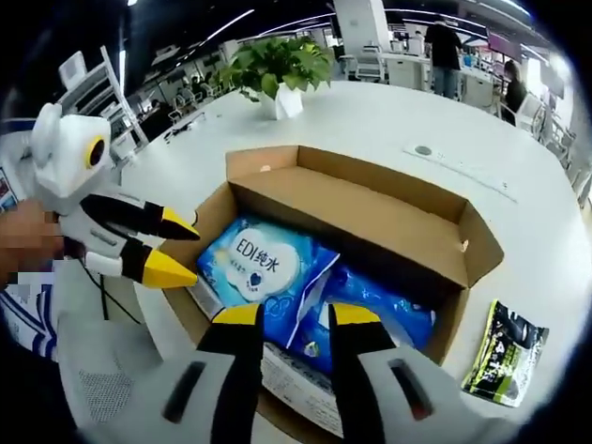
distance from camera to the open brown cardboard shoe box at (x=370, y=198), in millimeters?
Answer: Approx. 246 millimeters
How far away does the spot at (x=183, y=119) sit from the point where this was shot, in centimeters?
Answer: Approx. 124.0 centimeters
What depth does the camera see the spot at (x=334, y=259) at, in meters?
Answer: Approx. 0.171 meters
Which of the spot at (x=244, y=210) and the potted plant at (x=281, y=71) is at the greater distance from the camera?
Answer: The potted plant at (x=281, y=71)
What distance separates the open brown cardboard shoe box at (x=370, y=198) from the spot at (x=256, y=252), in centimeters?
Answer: Approx. 15.8 centimeters
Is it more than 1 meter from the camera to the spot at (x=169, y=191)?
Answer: No
